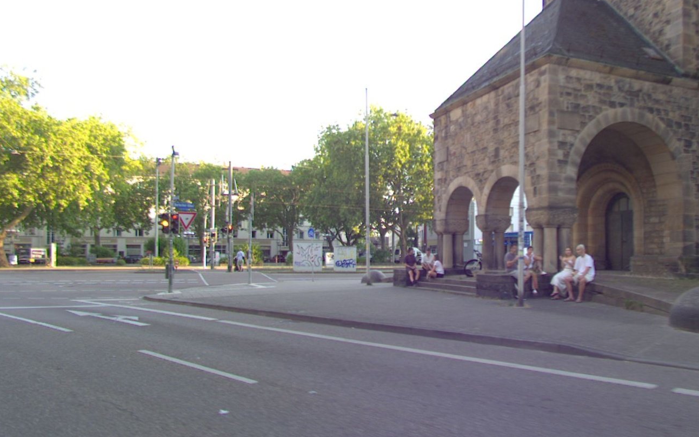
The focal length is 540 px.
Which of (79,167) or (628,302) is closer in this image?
(628,302)

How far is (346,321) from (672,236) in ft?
39.2

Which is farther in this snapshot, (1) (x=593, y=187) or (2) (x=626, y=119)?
(1) (x=593, y=187)

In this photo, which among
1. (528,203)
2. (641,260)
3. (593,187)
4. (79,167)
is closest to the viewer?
(528,203)

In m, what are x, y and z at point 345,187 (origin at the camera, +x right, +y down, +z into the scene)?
(-0.31, -3.77, 69.87)

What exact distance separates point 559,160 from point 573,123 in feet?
3.82

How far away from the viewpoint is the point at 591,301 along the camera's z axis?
13008 mm

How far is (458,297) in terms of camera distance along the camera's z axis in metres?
15.9

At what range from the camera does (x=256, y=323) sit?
12.1 meters

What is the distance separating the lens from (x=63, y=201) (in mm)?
69029

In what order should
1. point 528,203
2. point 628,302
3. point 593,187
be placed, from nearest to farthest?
point 628,302
point 528,203
point 593,187

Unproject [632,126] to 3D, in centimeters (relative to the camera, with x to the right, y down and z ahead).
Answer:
(890, -282, 1636)

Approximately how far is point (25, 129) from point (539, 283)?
186ft

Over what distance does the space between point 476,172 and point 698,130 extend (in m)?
7.26

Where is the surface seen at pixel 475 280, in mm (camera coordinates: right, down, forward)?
(4197, 1989, 17514)

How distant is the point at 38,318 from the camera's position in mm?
12843

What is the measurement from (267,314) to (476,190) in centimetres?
866

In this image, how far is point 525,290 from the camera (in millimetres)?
14116

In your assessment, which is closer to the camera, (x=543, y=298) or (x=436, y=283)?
(x=543, y=298)

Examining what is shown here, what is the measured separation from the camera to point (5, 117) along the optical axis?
58024 millimetres

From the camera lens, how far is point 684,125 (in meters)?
16.6

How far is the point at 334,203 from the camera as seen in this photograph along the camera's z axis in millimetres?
69980

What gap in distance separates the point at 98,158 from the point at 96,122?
433cm
